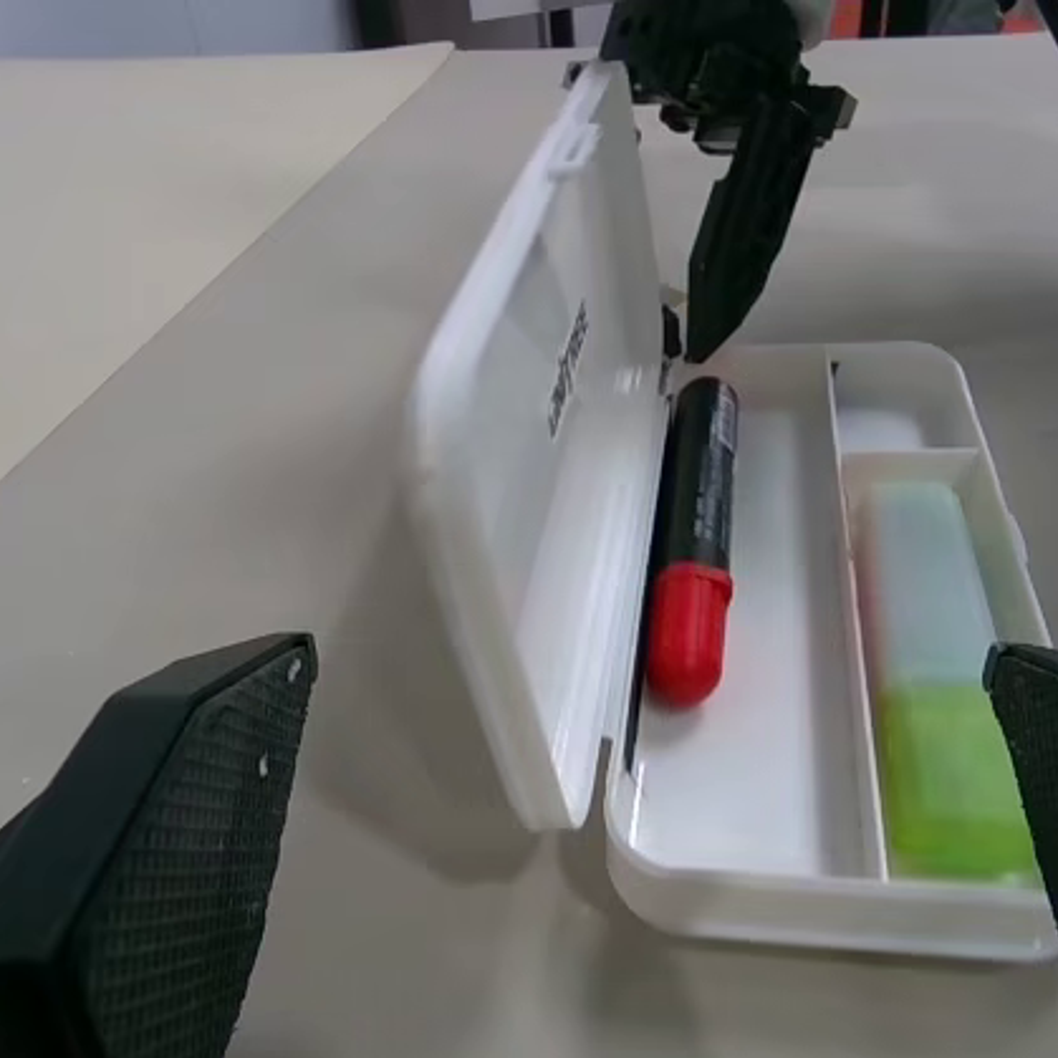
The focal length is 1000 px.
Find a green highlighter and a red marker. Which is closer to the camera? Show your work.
Green highlighter: at (950, 796), depth ≈ 17.6 cm
Red marker: at (693, 592), depth ≈ 21.1 cm
Comparison: 17.6 < 21.1
Closer: green highlighter
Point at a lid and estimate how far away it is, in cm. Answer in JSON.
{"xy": [534, 405], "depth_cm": 16.8}
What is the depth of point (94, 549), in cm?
27.4
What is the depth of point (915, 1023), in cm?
15.5
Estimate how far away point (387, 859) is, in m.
0.188
